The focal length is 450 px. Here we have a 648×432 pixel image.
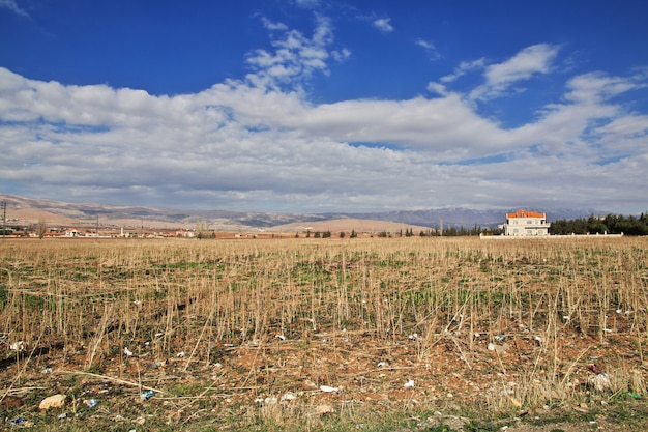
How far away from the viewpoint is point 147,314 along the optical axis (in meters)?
10.1

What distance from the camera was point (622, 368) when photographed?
6.10 metres

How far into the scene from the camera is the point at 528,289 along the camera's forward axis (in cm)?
1211

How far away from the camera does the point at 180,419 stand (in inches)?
191

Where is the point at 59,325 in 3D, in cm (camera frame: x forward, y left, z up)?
(839, 495, -206)

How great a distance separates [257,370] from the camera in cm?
644

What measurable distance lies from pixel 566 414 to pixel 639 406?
2.86ft

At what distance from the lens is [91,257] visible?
2533 cm

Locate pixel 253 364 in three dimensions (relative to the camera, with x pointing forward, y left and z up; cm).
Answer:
(632, 100, -209)

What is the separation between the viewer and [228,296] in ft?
37.5

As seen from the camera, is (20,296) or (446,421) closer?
(446,421)

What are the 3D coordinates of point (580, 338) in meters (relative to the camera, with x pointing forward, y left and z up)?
(7.70, -4.40, -2.10)

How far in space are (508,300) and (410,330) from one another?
12.4ft

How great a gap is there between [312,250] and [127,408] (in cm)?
2273

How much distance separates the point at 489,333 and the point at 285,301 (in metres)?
5.25

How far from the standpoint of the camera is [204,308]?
34.6 feet

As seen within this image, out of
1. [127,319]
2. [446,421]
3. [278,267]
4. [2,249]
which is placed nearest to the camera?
[446,421]

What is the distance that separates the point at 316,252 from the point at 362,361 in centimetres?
2109

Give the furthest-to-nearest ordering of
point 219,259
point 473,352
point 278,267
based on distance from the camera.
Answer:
1. point 219,259
2. point 278,267
3. point 473,352

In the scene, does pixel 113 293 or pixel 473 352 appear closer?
pixel 473 352

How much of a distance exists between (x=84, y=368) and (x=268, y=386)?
2.74 m

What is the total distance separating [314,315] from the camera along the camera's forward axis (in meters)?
9.77

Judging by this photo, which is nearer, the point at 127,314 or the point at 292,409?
the point at 292,409
